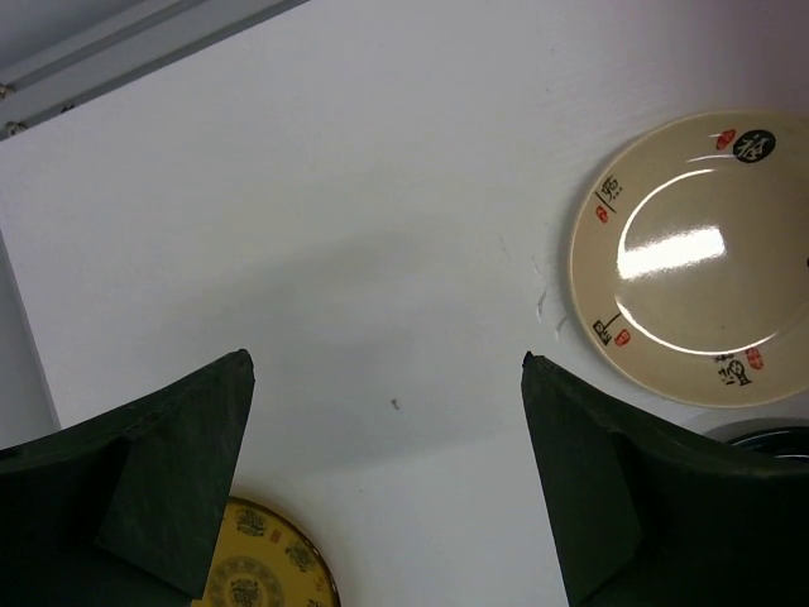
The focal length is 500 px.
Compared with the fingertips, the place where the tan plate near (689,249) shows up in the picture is higher.
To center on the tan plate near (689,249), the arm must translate right.
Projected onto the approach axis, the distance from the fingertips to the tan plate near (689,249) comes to 10.8 cm.
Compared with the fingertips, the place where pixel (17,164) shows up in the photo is higher.
